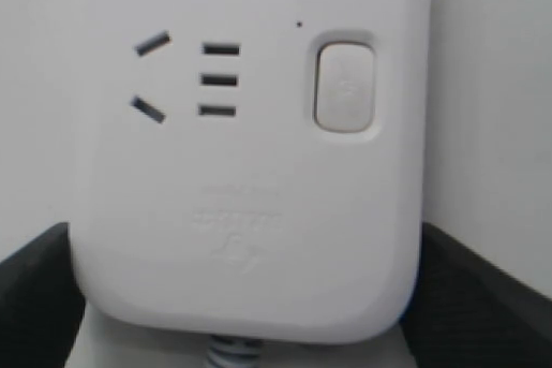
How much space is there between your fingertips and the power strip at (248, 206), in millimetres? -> My estimate: 26 mm.
